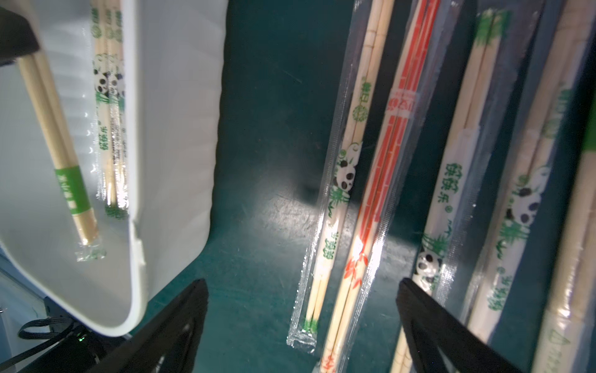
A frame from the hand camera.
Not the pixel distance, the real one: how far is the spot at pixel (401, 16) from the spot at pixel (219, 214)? 157 mm
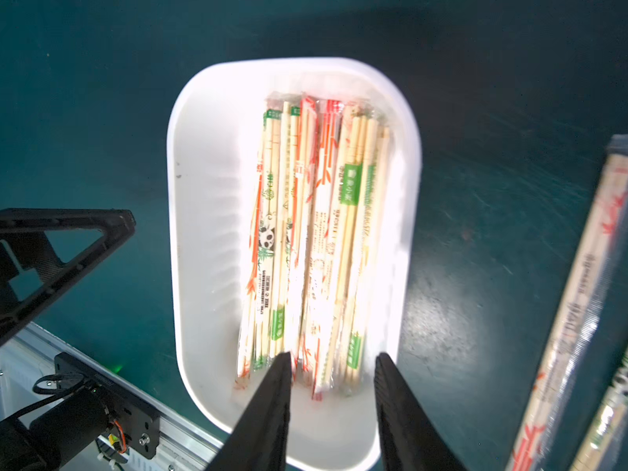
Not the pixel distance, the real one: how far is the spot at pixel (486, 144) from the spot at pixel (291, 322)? 187 mm
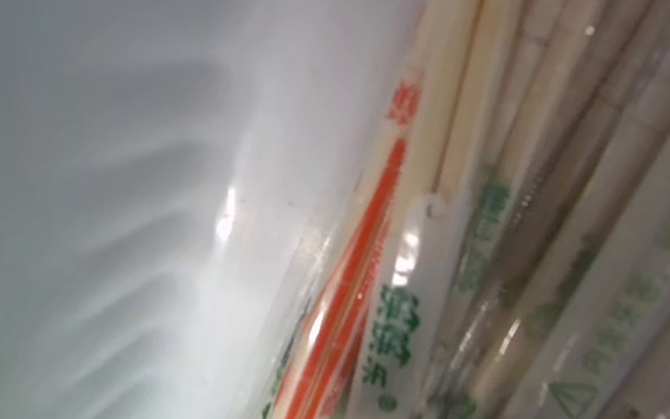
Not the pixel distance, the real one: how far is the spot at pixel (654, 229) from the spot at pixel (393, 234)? 40 mm
